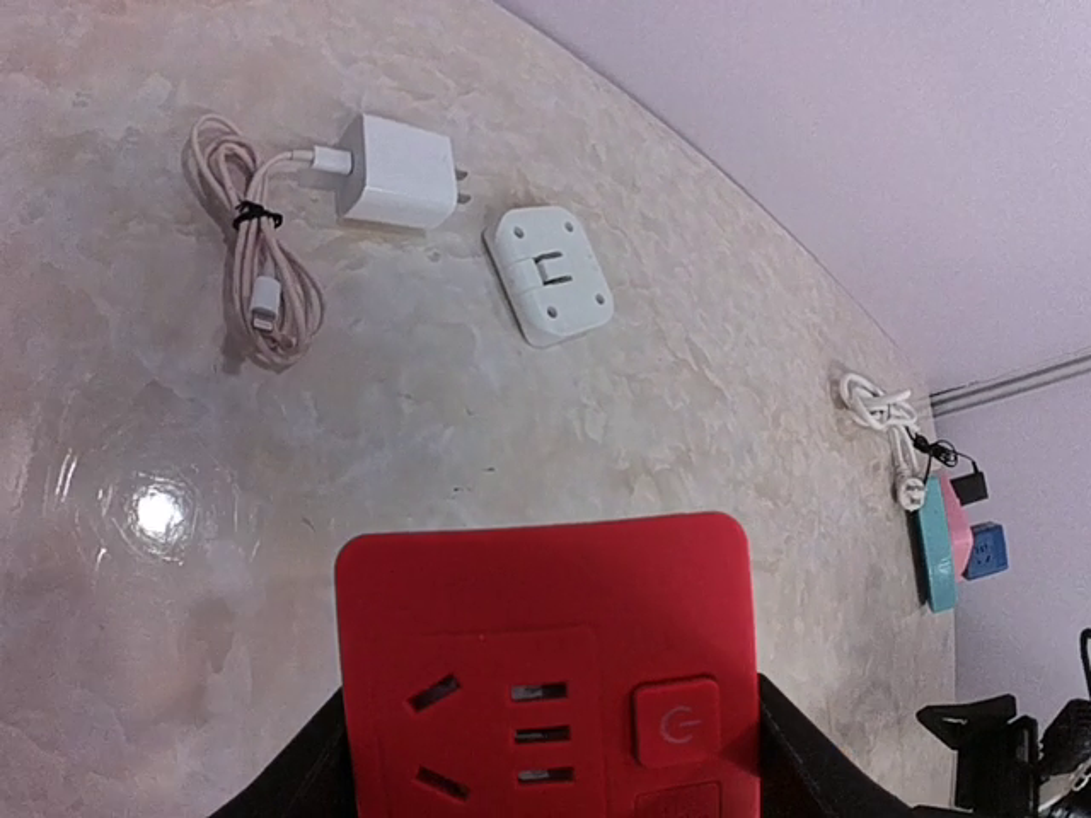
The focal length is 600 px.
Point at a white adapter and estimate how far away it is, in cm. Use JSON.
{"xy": [539, 246], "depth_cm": 27.3}
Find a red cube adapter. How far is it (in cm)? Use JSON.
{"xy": [554, 672], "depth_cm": 7.3}
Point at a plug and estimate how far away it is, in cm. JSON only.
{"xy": [399, 171], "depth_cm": 21.7}
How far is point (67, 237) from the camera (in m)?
0.15
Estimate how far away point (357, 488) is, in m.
0.20
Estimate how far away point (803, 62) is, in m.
0.36
